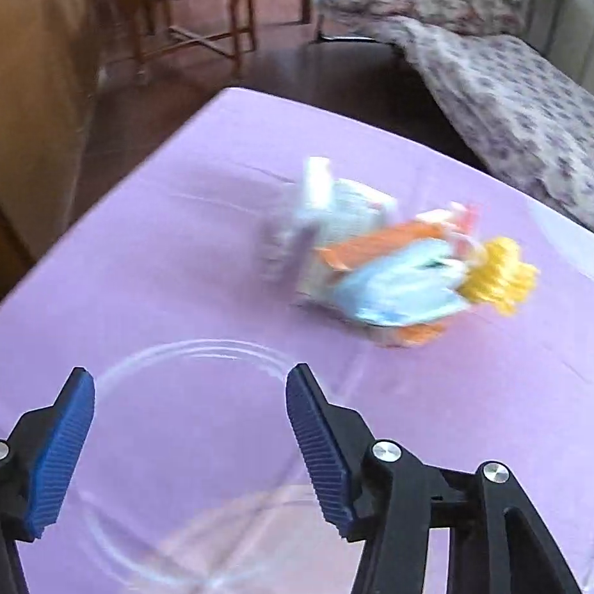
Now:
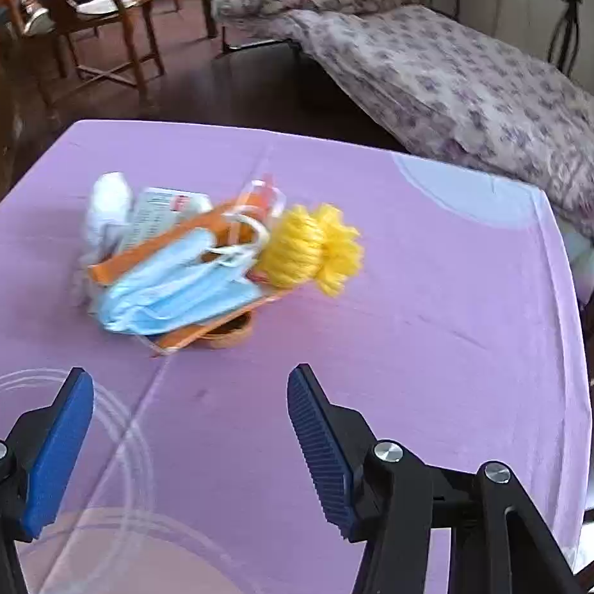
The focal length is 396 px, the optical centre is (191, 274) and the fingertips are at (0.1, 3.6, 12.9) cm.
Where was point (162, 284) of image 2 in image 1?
[401, 282]
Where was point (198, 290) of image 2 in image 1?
[425, 293]
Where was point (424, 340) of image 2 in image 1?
[546, 365]
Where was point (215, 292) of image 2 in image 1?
[436, 297]
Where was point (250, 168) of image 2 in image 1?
[414, 178]
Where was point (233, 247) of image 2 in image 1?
[453, 261]
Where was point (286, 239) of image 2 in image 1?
[493, 264]
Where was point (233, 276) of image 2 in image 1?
[448, 285]
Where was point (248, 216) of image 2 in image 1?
[464, 236]
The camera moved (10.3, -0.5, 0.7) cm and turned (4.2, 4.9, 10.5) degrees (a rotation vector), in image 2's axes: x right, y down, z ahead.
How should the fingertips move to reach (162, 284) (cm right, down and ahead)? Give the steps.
Match in image 1: (401, 282)
Lens distortion: too large to triangulate
Estimated depth ≈ 17.2 cm
Right of the camera = (x - centre x) · depth / focal length = (162 - 191) · 17.2 / 396 = -1.3 cm
Down from the camera = (y - centre y) · depth / focal length = (284 - 274) · 17.2 / 396 = 0.4 cm
Offset = (right, down, depth) - fingertips = (-1.3, 0.4, 17.2) - (0.1, 3.6, 12.9) = (-1.4, -3.2, 4.3) cm
Between the fingers? no
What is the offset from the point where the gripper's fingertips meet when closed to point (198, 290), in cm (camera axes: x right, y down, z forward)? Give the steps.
Match in image 1: (425, 293)
Lens distortion: too large to triangulate
Estimated depth ≈ 17.5 cm
Right of the camera = (x - centre x) · depth / focal length = (198 - 191) · 17.5 / 396 = 0.3 cm
Down from the camera = (y - centre y) · depth / focal length = (290 - 274) · 17.5 / 396 = 0.7 cm
Offset = (right, down, depth) - fingertips = (0.3, 0.7, 17.5) - (0.1, 3.6, 12.9) = (0.2, -2.9, 4.6) cm
Between the fingers? no
